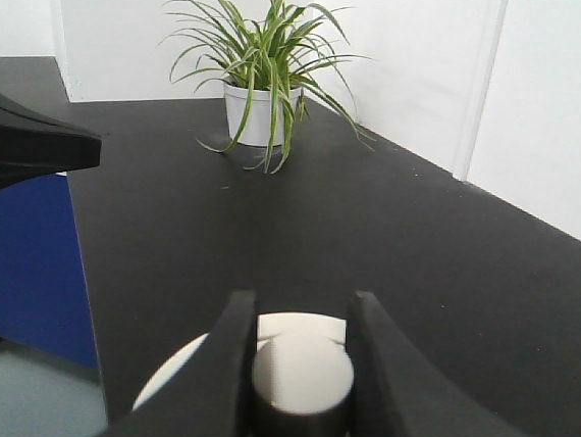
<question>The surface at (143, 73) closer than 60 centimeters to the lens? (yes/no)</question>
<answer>no</answer>
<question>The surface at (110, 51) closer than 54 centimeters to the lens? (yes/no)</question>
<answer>no</answer>
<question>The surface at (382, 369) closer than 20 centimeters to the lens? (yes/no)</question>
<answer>yes</answer>
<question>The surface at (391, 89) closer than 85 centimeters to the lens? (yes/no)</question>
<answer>no</answer>
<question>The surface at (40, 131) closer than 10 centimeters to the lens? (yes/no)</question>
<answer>no</answer>
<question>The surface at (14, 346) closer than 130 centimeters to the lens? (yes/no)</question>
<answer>no</answer>
